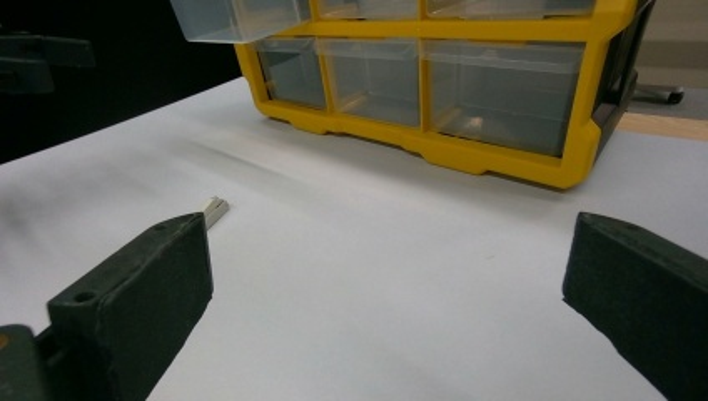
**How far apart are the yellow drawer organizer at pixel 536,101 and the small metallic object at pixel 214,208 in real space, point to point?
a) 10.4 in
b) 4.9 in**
a)

